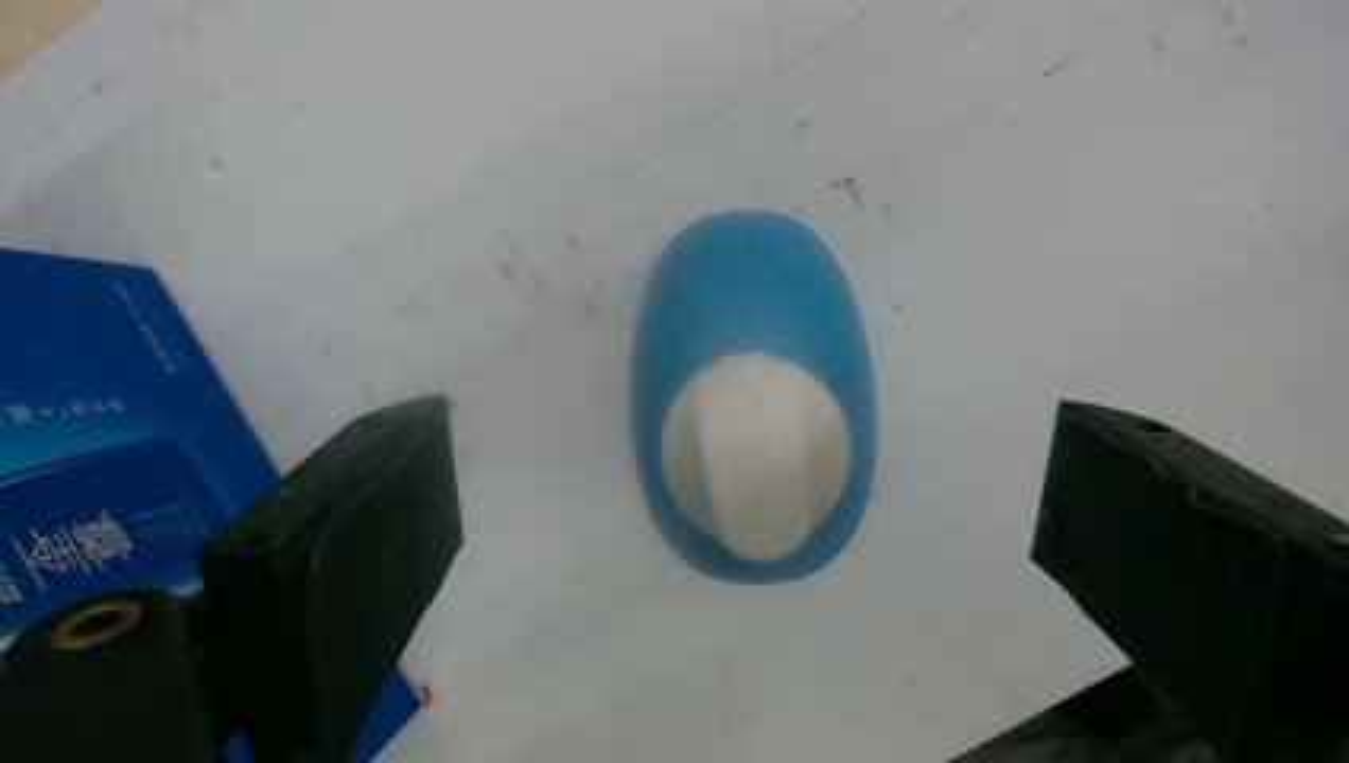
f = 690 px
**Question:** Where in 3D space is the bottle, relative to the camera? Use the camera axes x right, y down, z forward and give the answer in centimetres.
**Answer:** (1.5, -1.2, 13.5)

